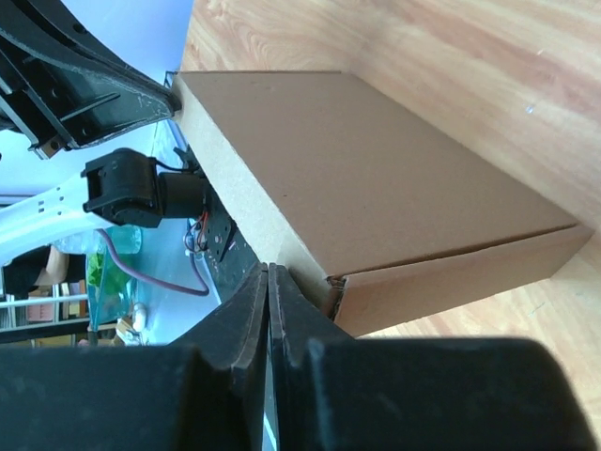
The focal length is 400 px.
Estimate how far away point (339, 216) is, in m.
0.153
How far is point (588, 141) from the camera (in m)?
0.176
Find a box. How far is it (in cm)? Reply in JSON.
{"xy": [405, 230], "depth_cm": 15.2}
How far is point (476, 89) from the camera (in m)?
0.222
